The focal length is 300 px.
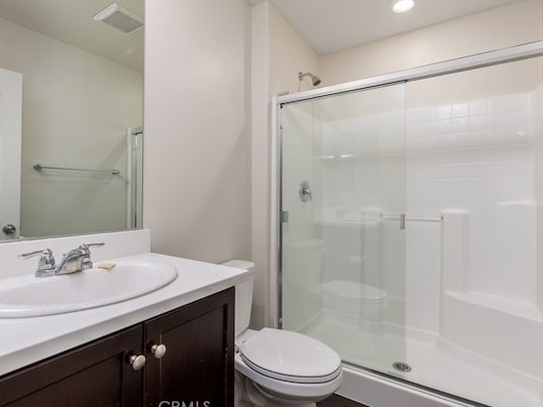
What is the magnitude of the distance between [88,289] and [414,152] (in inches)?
88.0

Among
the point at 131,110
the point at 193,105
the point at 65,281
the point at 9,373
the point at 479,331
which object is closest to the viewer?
the point at 9,373

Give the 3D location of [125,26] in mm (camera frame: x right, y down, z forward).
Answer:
(-637, -773, 1271)

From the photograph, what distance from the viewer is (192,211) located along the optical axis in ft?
5.11

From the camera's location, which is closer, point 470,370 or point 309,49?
point 470,370

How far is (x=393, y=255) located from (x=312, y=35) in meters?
1.77

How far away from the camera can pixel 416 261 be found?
224 centimetres

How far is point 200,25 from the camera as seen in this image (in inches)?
62.9

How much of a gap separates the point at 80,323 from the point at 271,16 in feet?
6.72

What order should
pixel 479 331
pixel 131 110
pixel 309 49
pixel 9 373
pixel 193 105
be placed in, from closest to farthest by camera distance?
1. pixel 9 373
2. pixel 131 110
3. pixel 193 105
4. pixel 479 331
5. pixel 309 49

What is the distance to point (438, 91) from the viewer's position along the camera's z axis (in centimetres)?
219

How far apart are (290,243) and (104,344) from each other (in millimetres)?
1503

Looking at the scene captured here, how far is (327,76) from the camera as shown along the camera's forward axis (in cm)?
265

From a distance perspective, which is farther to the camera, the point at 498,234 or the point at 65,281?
the point at 498,234

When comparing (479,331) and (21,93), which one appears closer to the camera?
(21,93)

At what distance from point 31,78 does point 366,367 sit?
6.76ft

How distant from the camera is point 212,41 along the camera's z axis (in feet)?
5.51

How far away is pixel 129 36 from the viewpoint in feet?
4.21

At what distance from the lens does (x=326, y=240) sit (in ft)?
7.44

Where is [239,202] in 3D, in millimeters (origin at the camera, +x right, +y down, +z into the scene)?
(-204, -5, 1904)

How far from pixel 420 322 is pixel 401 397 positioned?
81cm

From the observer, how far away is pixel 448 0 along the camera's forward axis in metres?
1.90

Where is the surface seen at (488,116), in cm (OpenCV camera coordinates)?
(148, -60, 203)
